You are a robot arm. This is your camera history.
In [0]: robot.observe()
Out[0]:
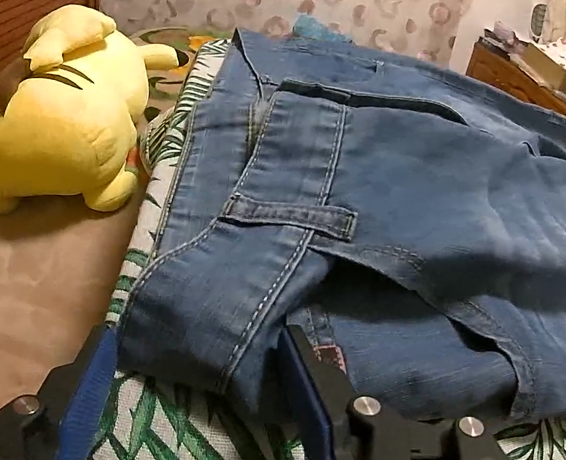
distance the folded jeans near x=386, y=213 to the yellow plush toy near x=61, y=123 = 353 mm.
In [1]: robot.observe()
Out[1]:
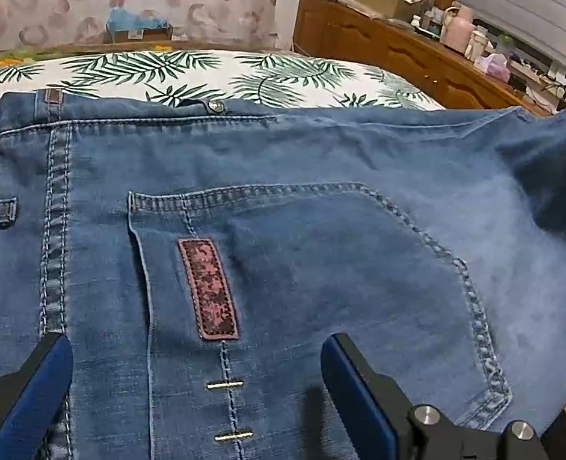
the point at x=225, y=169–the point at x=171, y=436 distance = 128 mm.
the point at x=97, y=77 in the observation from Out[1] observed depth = 299 mm.
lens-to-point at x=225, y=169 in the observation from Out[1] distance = 184 mm.
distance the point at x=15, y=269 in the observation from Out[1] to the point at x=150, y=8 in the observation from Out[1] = 1980 mm.
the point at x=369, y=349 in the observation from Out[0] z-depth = 122 mm.
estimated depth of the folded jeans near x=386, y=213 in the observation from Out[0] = 161 mm.
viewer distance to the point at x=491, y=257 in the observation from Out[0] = 154 mm.
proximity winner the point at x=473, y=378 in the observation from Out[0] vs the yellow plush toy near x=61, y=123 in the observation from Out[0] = The point at x=473, y=378 in the observation from Out[0].
